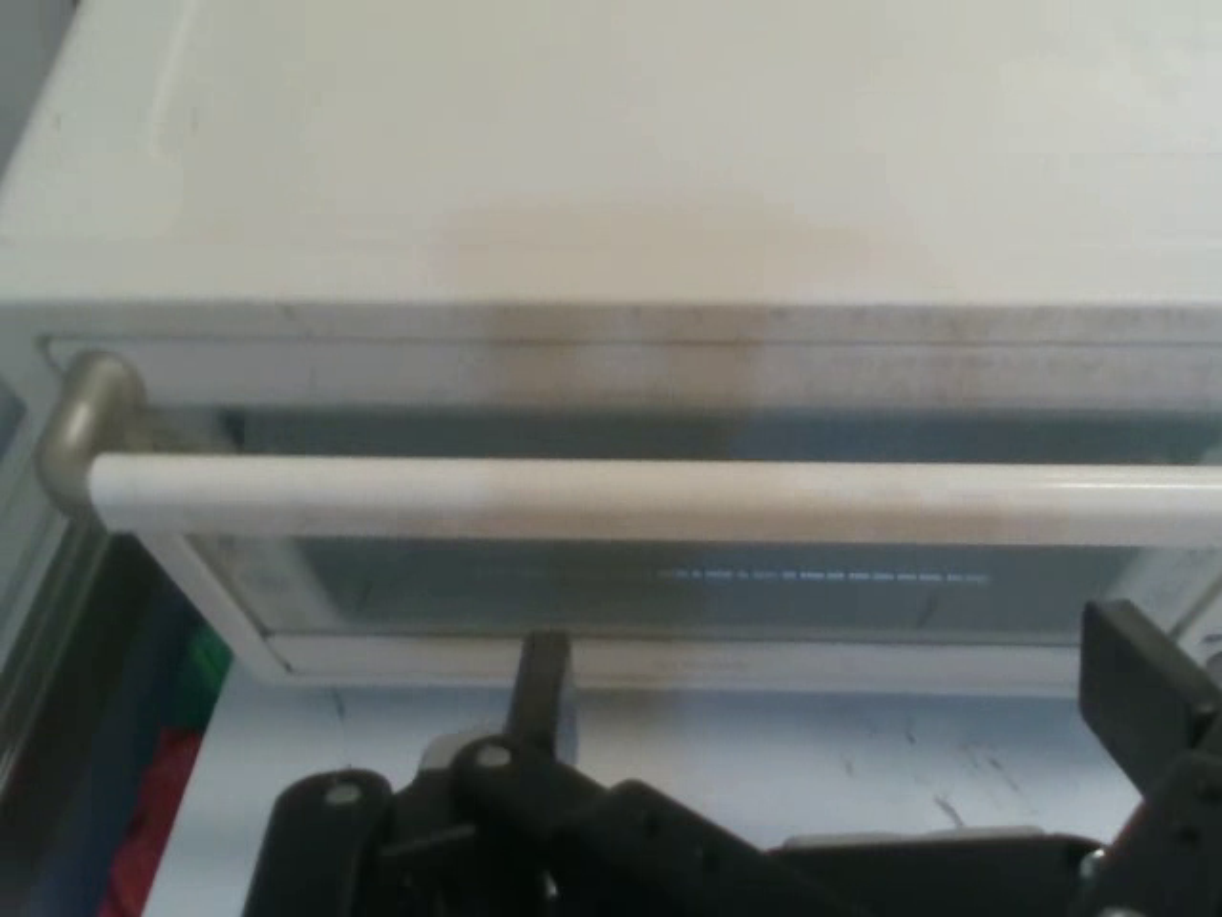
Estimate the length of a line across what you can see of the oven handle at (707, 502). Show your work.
Actual span ~ 29.8 cm
Edges: (44, 435), (1131, 546)
Apparent span = sqrt((1131 - 44)**2 + (546 - 435)**2) = 1093 px
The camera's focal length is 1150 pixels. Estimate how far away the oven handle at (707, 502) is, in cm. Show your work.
Depth = focal length * actual span / apparent span = 1150 * 29.8 / 1093 = 31.4 cm
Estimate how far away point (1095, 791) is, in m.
0.543
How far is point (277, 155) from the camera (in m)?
0.350
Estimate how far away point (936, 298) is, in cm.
31.3
